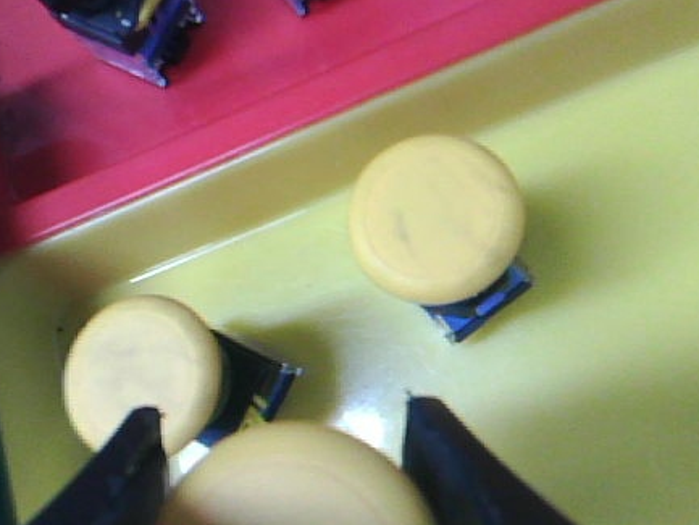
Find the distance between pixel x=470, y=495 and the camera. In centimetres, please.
8.7 centimetres

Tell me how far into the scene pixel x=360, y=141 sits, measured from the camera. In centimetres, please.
24.2 centimetres

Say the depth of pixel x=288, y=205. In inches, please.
10.2 inches

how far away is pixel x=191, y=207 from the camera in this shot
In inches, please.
9.7 inches

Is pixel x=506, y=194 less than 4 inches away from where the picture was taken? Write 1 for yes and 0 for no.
0

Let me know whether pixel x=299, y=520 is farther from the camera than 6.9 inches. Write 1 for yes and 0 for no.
0

